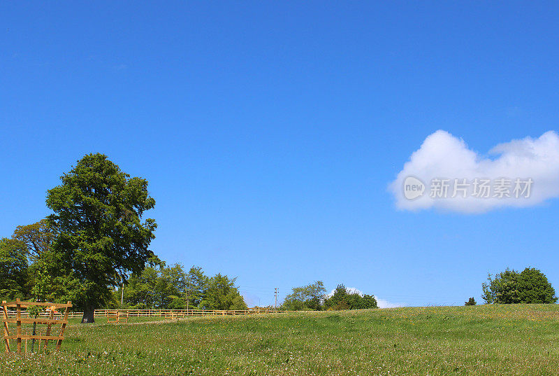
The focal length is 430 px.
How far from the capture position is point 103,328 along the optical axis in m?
30.5

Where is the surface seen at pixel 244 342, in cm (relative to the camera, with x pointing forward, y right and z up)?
(1812, -145, -644)

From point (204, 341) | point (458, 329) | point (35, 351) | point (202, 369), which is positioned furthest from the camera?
point (458, 329)

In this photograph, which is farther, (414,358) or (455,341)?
(455,341)

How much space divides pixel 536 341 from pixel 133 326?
84.2ft

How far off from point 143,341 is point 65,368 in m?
6.72

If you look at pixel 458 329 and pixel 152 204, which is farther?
pixel 152 204

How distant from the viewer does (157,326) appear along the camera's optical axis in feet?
104

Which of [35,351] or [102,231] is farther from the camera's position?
[102,231]

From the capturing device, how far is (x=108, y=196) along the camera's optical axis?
42.4 m

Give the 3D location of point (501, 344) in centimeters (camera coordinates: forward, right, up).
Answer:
(2034, 1042, -732)

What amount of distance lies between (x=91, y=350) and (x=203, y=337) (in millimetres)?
5997

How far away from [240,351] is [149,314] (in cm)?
5010

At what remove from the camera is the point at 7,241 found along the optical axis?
6725 cm

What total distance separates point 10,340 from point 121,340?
659cm

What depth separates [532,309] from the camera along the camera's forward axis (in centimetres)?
4200

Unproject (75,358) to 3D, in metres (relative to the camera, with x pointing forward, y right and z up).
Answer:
(12.66, -5.98, -4.97)

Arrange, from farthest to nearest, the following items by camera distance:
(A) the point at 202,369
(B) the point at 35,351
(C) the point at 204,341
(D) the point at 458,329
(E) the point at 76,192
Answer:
(E) the point at 76,192 > (D) the point at 458,329 > (C) the point at 204,341 > (B) the point at 35,351 > (A) the point at 202,369

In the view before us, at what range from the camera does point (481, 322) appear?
1286 inches

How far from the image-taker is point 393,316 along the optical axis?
1432 inches

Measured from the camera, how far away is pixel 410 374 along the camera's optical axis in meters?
12.2

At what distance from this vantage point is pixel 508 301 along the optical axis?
7044cm

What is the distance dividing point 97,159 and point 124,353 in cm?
3355
